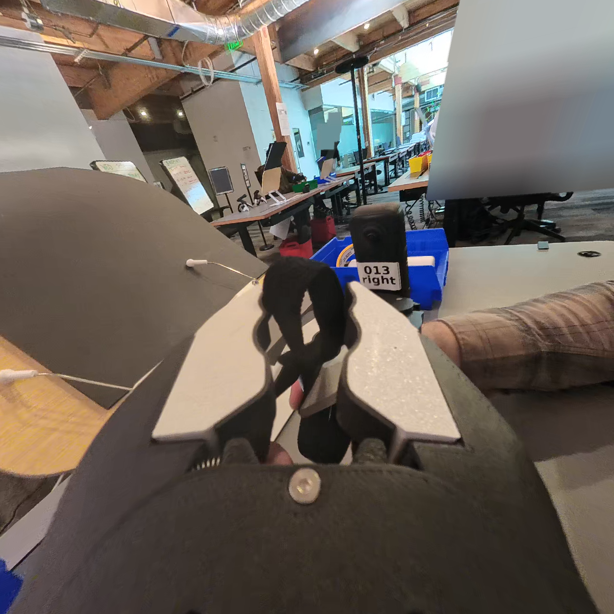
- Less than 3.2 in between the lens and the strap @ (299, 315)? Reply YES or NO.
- NO
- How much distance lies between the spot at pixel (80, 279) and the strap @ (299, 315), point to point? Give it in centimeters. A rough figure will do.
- ~27 cm
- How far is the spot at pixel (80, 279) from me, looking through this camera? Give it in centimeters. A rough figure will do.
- ~26 cm
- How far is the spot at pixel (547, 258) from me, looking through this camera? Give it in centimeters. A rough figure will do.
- ~58 cm
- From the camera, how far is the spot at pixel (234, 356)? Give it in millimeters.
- ~83 mm
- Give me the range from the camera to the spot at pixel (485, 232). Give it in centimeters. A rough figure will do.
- ~247 cm
